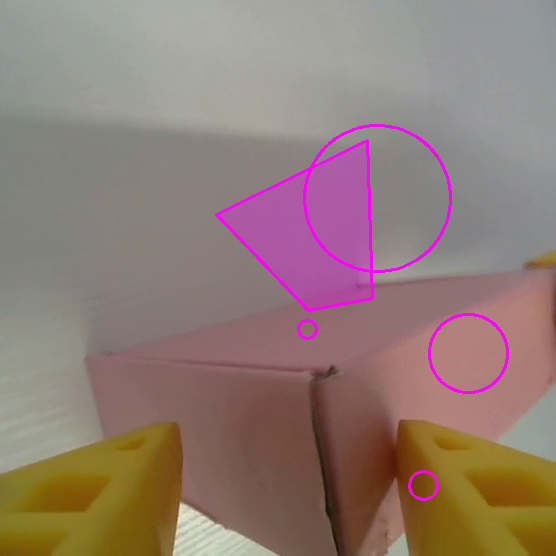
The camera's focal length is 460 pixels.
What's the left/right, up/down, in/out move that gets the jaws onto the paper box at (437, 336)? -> Approximately 4 centimeters to the right, 2 centimeters up and 2 centimeters forward.
